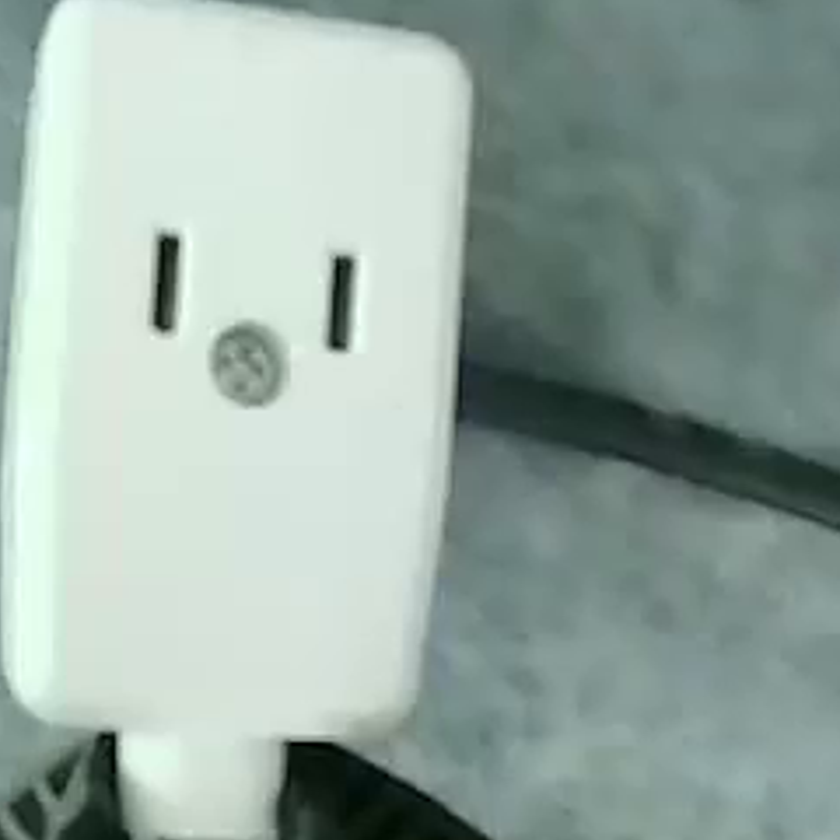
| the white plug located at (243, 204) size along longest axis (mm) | 57 |
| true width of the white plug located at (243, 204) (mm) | 29 |
